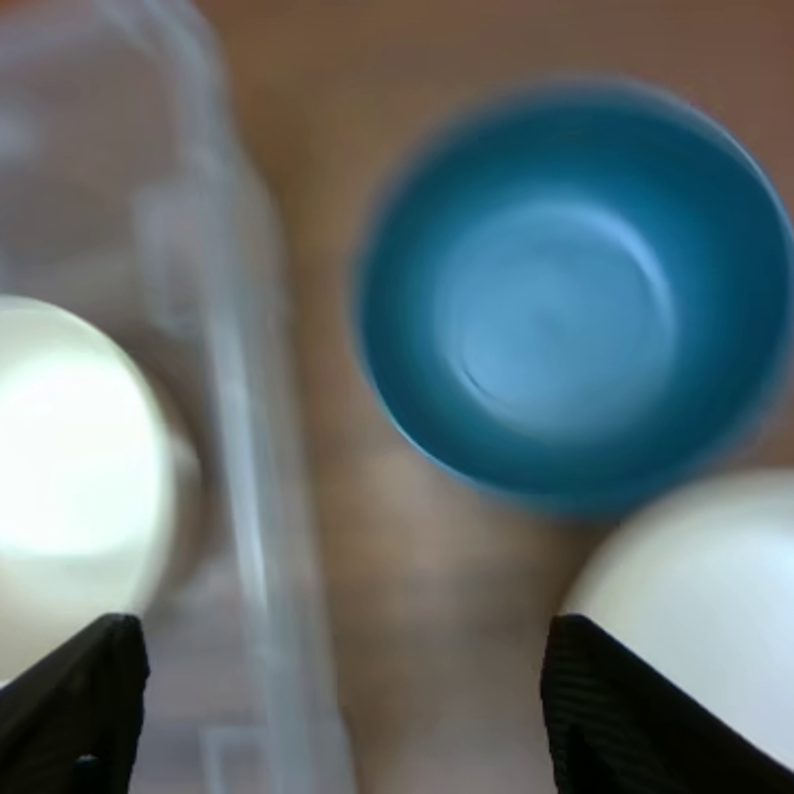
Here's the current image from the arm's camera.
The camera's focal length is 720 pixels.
**Question:** Compared with the spot now at the image centre, does the blue bowl at pixel (581, 272) slip out of the picture later or earlier when the camera turns left?
[1] later
[2] earlier
**Answer:** 2

**Question:** Nudging the blue bowl at pixel (581, 272) so it sits further from the image's vertical centre line means moving it which way, left or right?
[1] right
[2] left
**Answer:** 1

